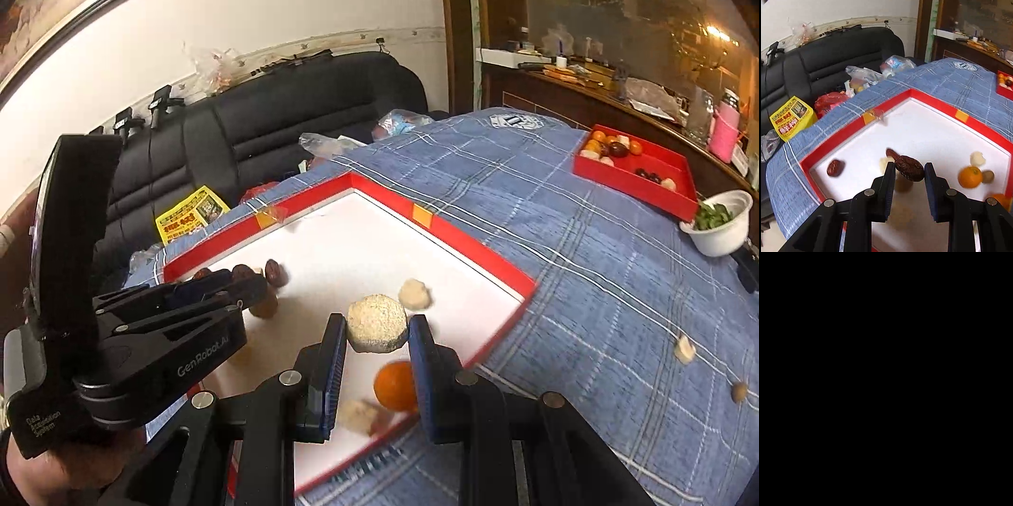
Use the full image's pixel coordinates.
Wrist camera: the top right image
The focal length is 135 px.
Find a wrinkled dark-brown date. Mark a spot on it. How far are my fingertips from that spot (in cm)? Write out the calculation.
Where the fingertips would meet: pixel (906, 167), depth ≈ 13.1 cm
Wrinkled dark-brown date: pixel (909, 171), depth ≈ 11.3 cm
Forward = object depth - fingertip depth = 11.3 - 13.1 = -1.8 cm
Right of the fingertips ≈ 0.3 cm
Down from the fingertips ≈ -0.1 cm
Total distance = √(forward² + right² + down²) = √((-1.8)² + 0.3² + (-0.1)²) = 1.8 cm
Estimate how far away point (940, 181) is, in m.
0.091
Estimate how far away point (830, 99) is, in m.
0.602
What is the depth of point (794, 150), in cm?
17.0
